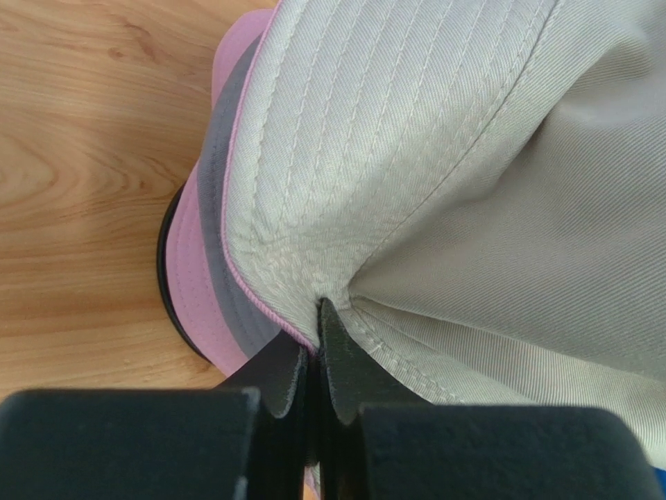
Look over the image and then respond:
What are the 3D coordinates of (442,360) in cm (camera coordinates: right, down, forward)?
(4.1, 4.1, 17.0)

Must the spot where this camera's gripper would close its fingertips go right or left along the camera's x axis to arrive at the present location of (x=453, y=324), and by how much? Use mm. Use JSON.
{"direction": "right", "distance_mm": 50}

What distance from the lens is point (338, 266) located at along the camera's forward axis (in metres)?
0.151

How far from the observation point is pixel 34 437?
0.031m

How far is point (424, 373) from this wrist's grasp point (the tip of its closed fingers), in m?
0.050

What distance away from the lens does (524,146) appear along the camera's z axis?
162mm

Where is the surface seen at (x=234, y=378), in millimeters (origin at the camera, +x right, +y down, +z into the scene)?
(-18, 23, 82)

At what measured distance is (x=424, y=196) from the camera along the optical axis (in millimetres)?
157

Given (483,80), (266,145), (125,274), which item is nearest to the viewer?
(266,145)

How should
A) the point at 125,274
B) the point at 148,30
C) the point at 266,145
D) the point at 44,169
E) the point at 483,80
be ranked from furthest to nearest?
the point at 148,30
the point at 125,274
the point at 44,169
the point at 483,80
the point at 266,145

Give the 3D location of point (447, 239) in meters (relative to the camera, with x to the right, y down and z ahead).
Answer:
(0.042, -0.004, 0.165)

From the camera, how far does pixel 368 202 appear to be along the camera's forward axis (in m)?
0.148

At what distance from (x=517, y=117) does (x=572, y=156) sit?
2.2 centimetres

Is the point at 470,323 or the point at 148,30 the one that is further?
the point at 148,30

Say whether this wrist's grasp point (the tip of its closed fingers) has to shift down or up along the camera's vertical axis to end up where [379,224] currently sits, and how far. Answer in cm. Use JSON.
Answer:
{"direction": "up", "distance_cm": 2.9}

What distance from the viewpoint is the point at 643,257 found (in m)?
0.137

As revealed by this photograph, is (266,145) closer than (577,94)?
Yes

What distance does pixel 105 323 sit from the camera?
0.228 meters

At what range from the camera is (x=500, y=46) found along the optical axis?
145 millimetres

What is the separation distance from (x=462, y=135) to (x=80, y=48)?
20.6 centimetres

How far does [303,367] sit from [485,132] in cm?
10.5

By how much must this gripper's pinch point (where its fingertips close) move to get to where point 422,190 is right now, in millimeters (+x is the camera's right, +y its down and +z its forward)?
(37, -41, 7)

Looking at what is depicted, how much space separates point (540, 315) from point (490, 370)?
0.101 feet

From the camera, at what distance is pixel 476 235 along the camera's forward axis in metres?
0.163

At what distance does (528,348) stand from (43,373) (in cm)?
21.2

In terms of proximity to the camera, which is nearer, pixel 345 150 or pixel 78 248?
pixel 345 150

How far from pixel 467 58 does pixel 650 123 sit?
0.058 metres
